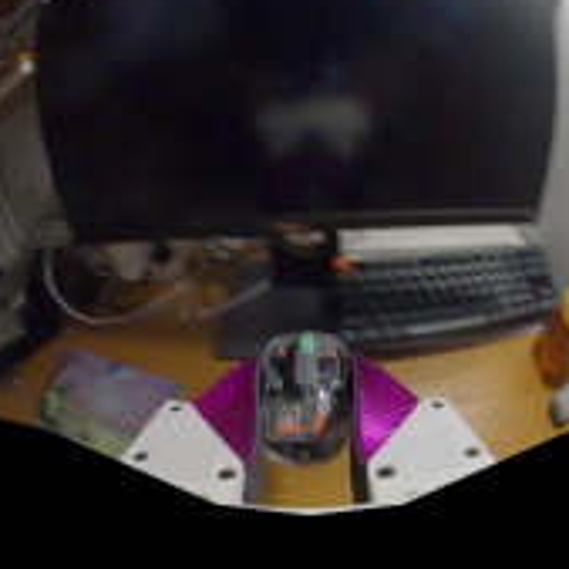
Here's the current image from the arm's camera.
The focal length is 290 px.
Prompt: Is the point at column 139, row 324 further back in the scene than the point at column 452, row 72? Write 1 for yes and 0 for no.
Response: 1

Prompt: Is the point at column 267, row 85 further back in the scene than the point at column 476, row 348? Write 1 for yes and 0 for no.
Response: 0

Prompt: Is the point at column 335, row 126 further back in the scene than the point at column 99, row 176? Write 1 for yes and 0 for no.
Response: 0

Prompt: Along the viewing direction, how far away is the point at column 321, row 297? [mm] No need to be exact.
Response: about 430 mm

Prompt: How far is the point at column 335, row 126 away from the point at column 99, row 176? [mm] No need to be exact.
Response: about 237 mm

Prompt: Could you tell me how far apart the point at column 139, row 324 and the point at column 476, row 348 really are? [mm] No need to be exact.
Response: about 515 mm

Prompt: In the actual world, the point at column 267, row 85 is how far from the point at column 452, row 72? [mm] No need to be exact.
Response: about 156 mm

